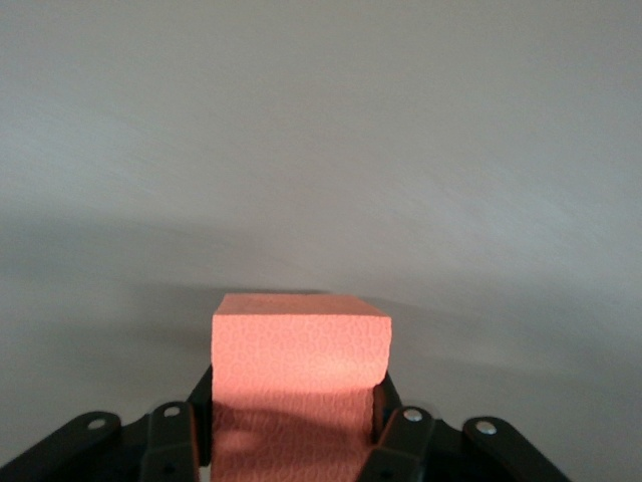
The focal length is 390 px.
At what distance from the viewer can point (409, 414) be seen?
0.115 m

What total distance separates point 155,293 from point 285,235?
7.4 centimetres

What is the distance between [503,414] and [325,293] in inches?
4.75

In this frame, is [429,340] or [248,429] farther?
[429,340]

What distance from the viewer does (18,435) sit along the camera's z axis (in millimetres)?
203

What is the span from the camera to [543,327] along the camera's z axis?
0.214 meters

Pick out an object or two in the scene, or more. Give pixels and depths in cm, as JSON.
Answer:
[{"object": "orange block", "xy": [301, 346], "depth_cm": 12.8}]

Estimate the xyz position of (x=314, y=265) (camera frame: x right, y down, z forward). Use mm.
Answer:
(-5, 11, 206)

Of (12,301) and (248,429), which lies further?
(12,301)

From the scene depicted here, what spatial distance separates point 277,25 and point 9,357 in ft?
0.728

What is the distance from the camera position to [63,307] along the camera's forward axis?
0.201 metres

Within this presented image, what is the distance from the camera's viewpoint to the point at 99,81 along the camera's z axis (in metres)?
0.197

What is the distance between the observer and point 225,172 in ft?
0.662

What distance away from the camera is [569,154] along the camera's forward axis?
211mm

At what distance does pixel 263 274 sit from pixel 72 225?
4.01 inches

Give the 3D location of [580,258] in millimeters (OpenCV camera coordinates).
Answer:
(142, 7, 213)

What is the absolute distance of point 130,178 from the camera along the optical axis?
20.0 centimetres

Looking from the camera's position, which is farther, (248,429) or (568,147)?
(568,147)
